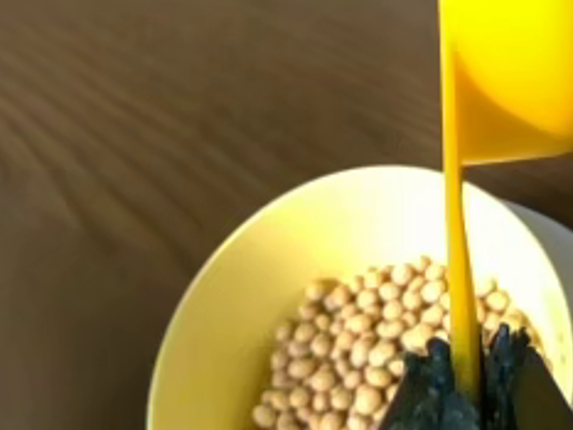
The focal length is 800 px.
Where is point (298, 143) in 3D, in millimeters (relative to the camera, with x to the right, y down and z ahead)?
(7, -32, 367)

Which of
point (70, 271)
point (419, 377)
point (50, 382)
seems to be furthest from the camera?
point (70, 271)

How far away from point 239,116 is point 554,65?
285 mm

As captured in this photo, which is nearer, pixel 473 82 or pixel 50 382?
pixel 473 82

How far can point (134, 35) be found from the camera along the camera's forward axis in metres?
0.451

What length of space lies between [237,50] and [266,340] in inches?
7.56

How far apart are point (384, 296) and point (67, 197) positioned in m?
0.210

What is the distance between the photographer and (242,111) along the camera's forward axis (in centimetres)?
39.0

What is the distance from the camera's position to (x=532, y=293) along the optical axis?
0.703ft

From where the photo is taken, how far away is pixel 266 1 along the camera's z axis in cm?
41.9

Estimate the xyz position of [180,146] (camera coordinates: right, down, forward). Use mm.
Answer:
(-48, -34, 398)

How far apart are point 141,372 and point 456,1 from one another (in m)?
0.266

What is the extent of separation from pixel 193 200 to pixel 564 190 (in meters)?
0.169

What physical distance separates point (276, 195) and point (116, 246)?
0.079 metres

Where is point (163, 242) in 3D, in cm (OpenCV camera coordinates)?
(-5.2, 1.1, 37.5)

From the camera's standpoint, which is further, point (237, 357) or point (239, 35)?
point (239, 35)

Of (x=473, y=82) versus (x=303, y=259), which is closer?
(x=473, y=82)

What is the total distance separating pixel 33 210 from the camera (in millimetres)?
420

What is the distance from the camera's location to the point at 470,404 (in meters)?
0.086

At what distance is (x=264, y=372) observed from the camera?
26.5 cm

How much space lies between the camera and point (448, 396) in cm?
8.8

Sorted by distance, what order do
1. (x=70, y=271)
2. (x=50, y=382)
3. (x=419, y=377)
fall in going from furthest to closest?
(x=70, y=271)
(x=50, y=382)
(x=419, y=377)

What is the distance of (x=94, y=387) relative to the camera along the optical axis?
356mm
